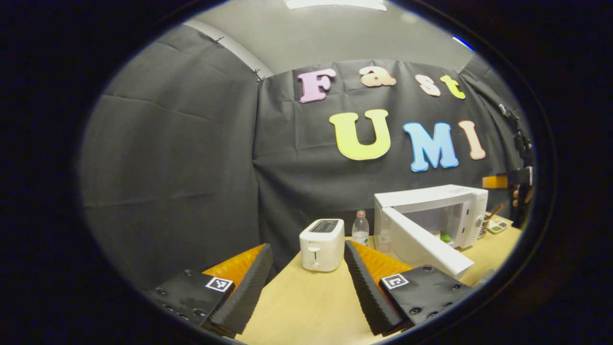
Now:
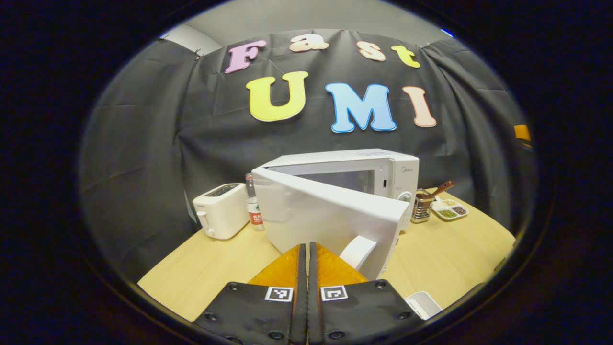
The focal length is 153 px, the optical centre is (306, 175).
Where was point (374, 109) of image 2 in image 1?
[442, 147]
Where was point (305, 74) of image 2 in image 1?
[385, 112]
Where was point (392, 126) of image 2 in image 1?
[456, 162]
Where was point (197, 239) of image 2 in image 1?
[289, 276]
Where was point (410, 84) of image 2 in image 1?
[463, 118]
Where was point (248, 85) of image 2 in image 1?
[331, 119]
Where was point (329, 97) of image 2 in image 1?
[407, 138]
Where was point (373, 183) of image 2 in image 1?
[461, 212]
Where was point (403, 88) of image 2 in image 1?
[459, 123]
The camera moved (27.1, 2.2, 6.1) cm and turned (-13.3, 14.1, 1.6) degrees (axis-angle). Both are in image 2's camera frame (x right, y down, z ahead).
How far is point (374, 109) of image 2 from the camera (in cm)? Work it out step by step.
Same point in image 1: (442, 147)
Lens distortion: too large to triangulate
Depth ~ 67.4 cm
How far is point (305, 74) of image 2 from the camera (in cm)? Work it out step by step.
Same point in image 1: (385, 112)
Lens distortion: too large to triangulate
Depth ~ 66.6 cm
